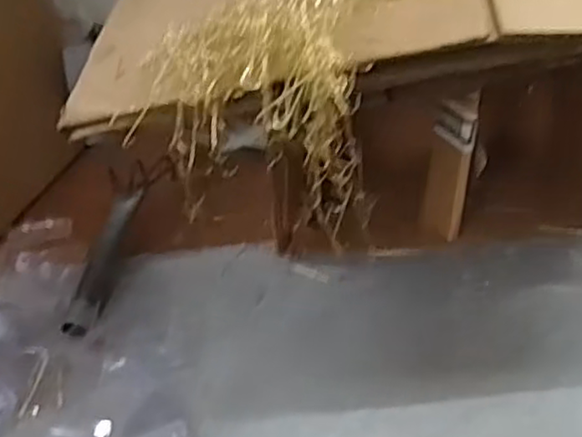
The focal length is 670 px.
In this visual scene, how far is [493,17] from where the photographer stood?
45.9cm

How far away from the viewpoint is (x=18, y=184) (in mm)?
977

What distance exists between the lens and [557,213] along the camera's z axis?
65.3 centimetres

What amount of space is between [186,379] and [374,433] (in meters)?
0.181

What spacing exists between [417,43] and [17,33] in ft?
2.294

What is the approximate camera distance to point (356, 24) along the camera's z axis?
496 millimetres

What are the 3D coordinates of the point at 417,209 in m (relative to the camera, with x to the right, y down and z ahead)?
(0.143, -0.010, 0.729)

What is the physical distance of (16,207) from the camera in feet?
3.206

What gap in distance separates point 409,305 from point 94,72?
34.1 cm

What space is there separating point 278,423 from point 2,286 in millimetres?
317

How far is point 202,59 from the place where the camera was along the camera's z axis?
1.679ft

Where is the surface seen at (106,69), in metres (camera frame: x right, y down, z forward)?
(-0.150, -0.125, 0.589)

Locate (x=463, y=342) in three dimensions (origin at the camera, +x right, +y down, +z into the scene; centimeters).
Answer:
(14.9, 10.6, 55.9)

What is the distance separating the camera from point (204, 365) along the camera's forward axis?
1.980 ft

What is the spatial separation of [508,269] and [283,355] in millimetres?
232

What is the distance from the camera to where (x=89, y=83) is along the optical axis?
579 mm

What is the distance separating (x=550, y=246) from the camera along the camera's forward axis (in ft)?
2.122

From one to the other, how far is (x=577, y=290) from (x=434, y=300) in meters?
0.132
